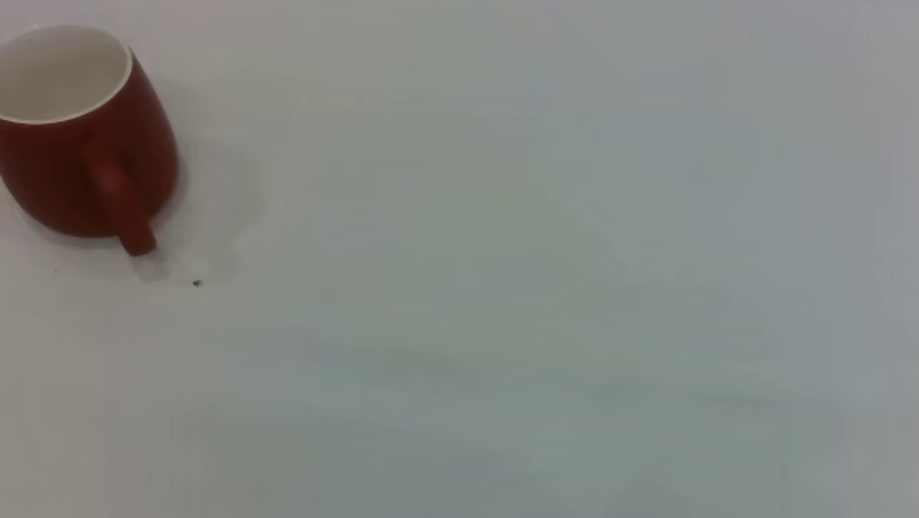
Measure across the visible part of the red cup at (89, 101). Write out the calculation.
Real size ~ 10.7 cm
Endpoints: (89, 29), (89, 235)
Size in pixels = 235 - 29 = 206 px
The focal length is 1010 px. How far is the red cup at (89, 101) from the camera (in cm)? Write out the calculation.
Distance = focal length * real size / size in pixels = 1010 * 10.7 / 206 = 52.5 cm
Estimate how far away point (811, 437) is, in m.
0.517
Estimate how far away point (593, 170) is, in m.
0.604
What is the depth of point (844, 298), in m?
0.561
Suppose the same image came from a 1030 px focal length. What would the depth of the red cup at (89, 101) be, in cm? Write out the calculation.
Distance = focal length * real size / size in pixels = 1030 * 10.7 / 206 = 53.5 cm
